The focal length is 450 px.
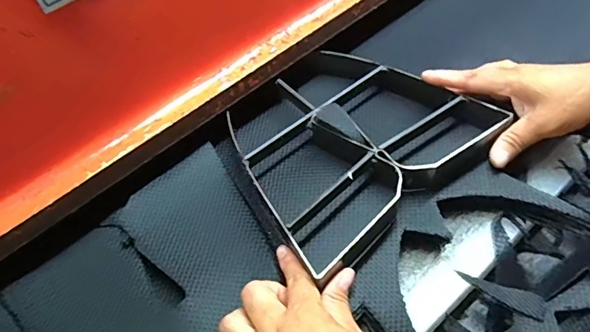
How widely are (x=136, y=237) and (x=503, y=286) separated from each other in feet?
1.05

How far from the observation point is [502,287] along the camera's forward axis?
0.37 m

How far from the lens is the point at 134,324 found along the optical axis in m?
0.35

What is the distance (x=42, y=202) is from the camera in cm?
36.9

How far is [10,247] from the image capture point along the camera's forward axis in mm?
369

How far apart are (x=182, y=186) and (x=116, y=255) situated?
0.09 m

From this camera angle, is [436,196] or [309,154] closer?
[436,196]

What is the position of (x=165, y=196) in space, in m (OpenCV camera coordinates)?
(-0.124, 0.029, 0.427)

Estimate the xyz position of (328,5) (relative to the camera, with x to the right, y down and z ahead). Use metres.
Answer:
(0.036, -0.173, 0.482)

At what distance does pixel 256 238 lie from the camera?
39.2cm

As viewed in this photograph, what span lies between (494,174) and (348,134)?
5.32 inches

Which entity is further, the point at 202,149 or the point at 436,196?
the point at 202,149

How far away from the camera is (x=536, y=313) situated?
0.35m

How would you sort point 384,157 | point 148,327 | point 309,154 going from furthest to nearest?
point 309,154
point 384,157
point 148,327

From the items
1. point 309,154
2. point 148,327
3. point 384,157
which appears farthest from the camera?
point 309,154

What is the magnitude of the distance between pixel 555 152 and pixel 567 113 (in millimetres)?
68

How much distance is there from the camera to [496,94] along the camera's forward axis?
41.0 cm

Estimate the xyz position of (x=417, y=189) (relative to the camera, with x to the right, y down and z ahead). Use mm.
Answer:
(109, 21, 397)

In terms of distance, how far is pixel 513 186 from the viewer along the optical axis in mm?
389

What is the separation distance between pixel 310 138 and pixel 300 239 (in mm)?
109

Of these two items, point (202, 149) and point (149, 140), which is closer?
point (149, 140)

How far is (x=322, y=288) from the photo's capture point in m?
0.33

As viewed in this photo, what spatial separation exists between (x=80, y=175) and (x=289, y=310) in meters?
0.22
